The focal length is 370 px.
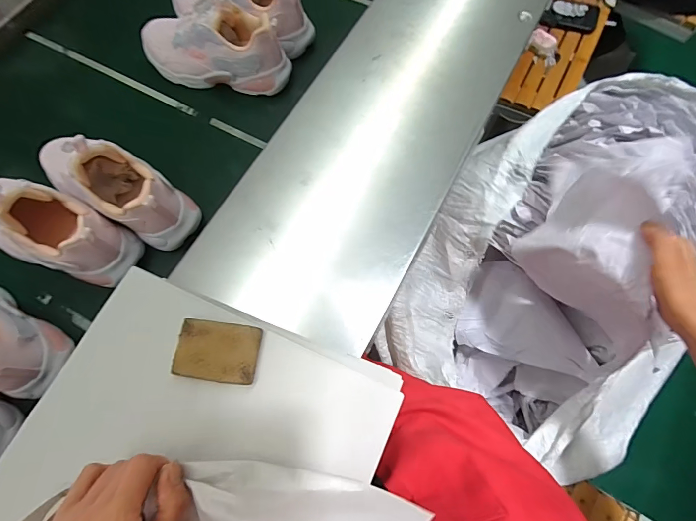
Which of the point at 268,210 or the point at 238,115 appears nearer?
the point at 238,115

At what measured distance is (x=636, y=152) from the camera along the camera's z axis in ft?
1.530

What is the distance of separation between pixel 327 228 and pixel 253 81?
81.5cm

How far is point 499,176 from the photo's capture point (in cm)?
57.0

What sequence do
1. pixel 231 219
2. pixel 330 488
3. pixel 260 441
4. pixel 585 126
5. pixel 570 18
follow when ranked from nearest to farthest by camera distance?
pixel 330 488, pixel 260 441, pixel 585 126, pixel 570 18, pixel 231 219

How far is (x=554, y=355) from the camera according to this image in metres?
0.625

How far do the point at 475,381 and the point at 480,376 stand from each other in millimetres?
14

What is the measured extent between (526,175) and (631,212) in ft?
0.562

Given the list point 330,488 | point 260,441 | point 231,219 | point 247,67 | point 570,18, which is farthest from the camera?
point 231,219

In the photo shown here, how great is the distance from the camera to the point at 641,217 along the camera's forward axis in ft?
1.311

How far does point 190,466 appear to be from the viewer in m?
0.274

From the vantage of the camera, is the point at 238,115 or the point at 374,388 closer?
the point at 374,388

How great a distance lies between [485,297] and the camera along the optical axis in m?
0.673

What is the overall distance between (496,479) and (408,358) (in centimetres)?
24.1

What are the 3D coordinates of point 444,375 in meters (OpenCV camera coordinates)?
(0.157, 0.187, 0.605)

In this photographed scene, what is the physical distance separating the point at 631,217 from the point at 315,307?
1.067m

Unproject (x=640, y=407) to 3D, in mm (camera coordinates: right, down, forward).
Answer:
(444, 223, 565)

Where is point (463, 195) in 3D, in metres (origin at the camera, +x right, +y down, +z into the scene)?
(0.187, -0.105, 0.600)

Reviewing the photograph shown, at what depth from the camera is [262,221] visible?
120.8 centimetres

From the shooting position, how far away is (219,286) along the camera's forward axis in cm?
115.7

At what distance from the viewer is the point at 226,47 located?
479 mm

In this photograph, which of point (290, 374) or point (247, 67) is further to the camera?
point (247, 67)

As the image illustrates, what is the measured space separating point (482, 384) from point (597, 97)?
520mm
